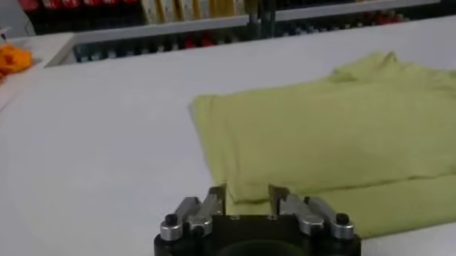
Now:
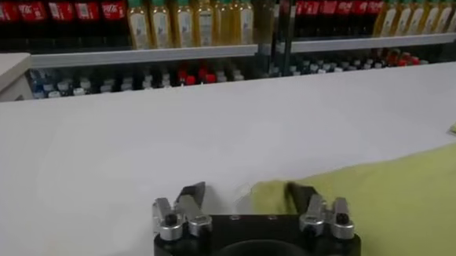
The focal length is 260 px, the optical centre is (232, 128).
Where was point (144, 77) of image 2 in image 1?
[157, 48]
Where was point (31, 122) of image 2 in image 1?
[85, 75]
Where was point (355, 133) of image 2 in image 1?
[271, 75]
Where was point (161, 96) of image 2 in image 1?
[159, 58]
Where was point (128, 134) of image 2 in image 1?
[138, 79]
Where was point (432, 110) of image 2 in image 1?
[334, 60]
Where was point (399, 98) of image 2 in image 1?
[318, 53]
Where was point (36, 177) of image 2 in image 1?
[94, 99]
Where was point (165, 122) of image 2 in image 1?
[160, 73]
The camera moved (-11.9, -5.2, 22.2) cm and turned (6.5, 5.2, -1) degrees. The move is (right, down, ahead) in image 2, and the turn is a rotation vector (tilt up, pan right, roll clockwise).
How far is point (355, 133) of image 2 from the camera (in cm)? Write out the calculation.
Same point in image 1: (271, 75)
Lens distortion: small
Without the rotation = (271, 75) rotated by (-6.5, -5.2, 1) degrees = (247, 106)
Shift in x = 247 − 355 = -108 px
Pixels from centre = 247 − 232 = 15 px
Depth = (focal length × move right − pixels from centre × move ahead) ÷ shift = (260 × (-11.9) − 15 × 22.2) ÷ (-108) = (-3094 − 333) ÷ (-108) = -3427 ÷ (-108) = 31.7 cm
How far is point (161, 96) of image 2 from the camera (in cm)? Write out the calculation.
Same point in image 1: (159, 58)
Lens distortion: small
Without the rotation = (159, 58) rotated by (-6.5, -5.2, 1) degrees = (136, 86)
Shift in x = 136 − 161 = -25 px
Pixels from centre = 136 − 232 = -96 px
Depth = (focal length × move right − pixels from centre × move ahead) ÷ shift = (260 × (-11.9) − (-96) × 22.2) ÷ (-25) = (-3094 − (-2131.2)) ÷ (-25) = -962.8 ÷ (-25) = 38.5 cm
